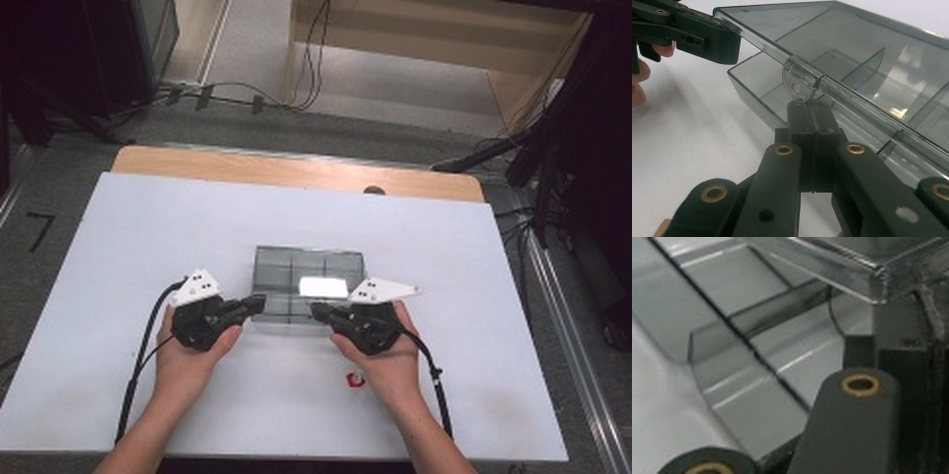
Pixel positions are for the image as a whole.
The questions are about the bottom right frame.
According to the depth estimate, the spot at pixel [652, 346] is 176 millimeters from the camera.
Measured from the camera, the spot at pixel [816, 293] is 183 millimeters away.
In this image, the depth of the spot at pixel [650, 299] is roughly 161 millimeters.
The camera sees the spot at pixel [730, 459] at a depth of 65 millimeters.
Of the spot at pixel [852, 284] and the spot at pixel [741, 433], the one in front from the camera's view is the spot at pixel [852, 284].
